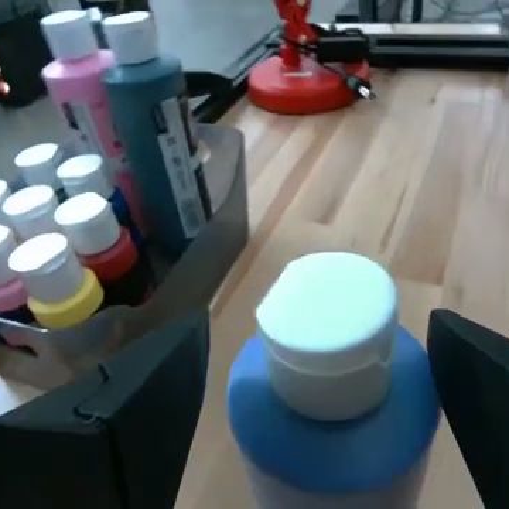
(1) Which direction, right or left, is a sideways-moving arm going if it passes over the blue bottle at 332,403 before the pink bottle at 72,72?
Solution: left
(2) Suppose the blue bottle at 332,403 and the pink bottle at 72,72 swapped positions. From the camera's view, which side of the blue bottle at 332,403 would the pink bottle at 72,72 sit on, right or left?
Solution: right
